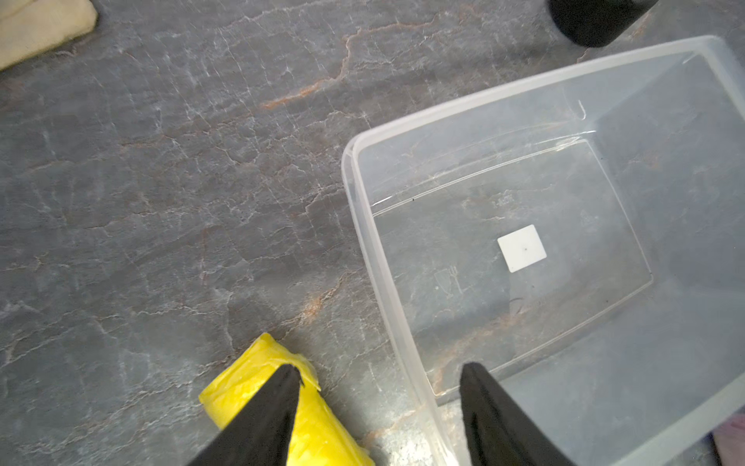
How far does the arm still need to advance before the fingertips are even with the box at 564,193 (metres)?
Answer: 0.181 m
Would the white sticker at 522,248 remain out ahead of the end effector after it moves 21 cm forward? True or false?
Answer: false
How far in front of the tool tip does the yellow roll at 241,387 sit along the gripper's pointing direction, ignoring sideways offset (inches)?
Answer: 1.3 in
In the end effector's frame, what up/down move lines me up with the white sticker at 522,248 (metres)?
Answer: down by 0.034 m
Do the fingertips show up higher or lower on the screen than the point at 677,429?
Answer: higher
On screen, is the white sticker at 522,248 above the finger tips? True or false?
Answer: true
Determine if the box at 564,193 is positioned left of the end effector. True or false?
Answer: false
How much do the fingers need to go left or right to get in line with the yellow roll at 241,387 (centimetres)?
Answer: left by 7.5 cm
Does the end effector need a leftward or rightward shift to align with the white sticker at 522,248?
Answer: right
